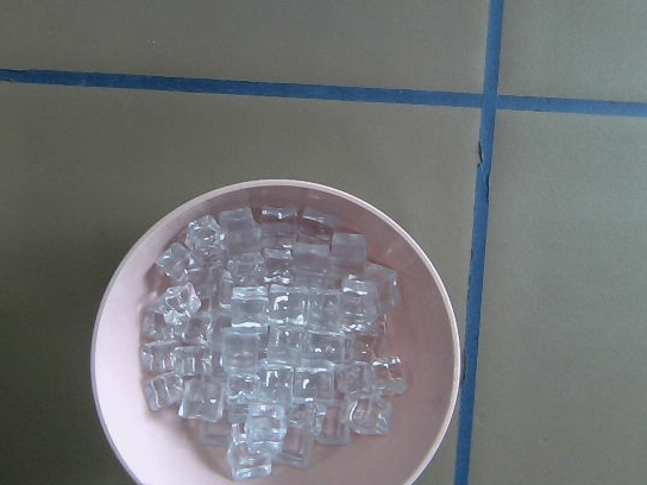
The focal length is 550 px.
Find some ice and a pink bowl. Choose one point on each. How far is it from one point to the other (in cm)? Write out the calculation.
Ice: at (163, 390), depth ≈ 34.5 cm
Pink bowl: at (157, 448), depth ≈ 33.1 cm
Gap across the image ≈ 3.0 cm
Depth gap = 34.5 − 33.1 = 1.4 cm
Distance = √(gap across the image² + depth gap²) = √(3.0² + 1.4²) = 3.3 cm
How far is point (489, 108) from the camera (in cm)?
39.2
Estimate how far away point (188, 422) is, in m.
0.352
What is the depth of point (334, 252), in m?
0.346
